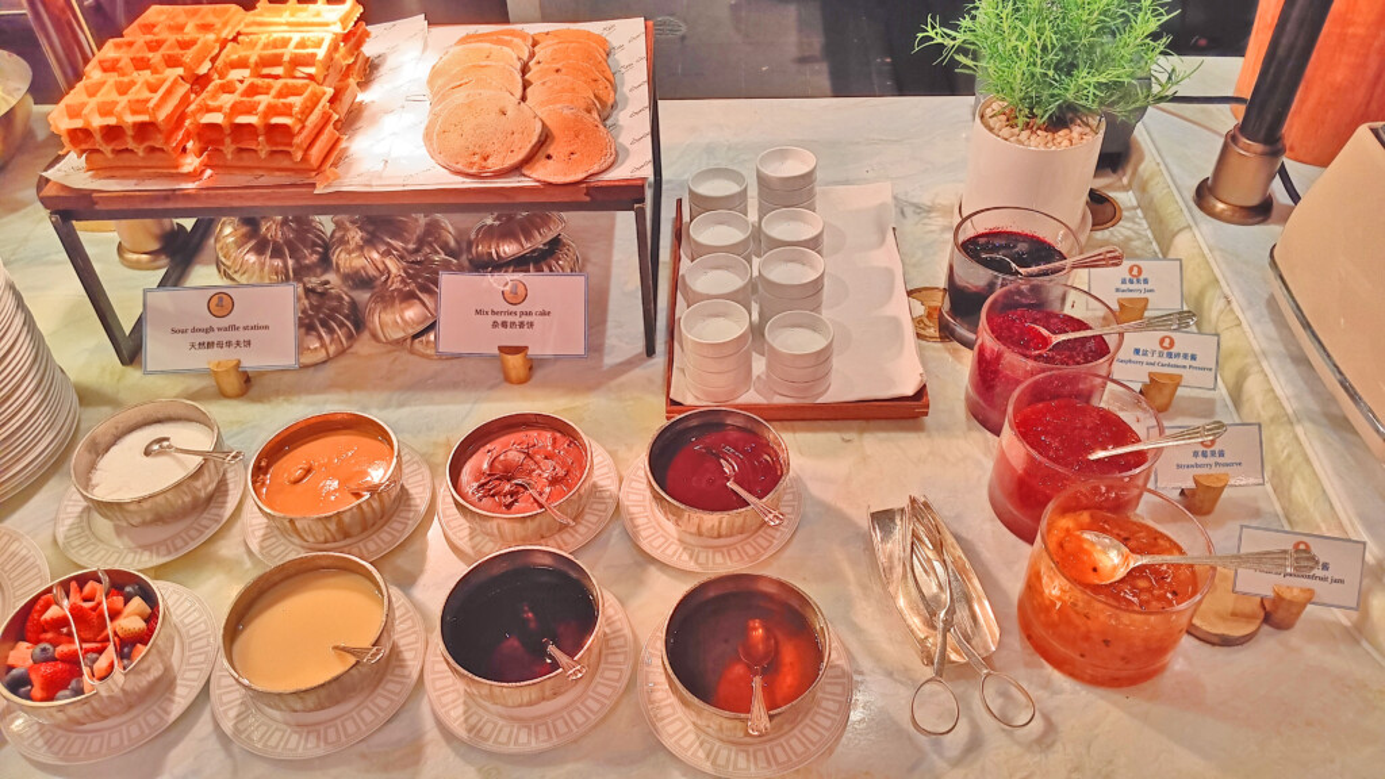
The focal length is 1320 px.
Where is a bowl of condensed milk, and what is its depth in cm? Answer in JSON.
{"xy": [307, 632], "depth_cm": 100.1}
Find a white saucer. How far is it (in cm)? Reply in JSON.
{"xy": [336, 720], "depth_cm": 99.4}
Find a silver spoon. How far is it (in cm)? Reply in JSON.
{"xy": [1130, 560], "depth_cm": 96.1}
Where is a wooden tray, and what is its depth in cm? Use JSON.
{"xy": [774, 409], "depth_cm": 121.8}
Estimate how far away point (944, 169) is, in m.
1.563
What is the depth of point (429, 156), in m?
1.228
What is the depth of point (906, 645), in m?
1.050
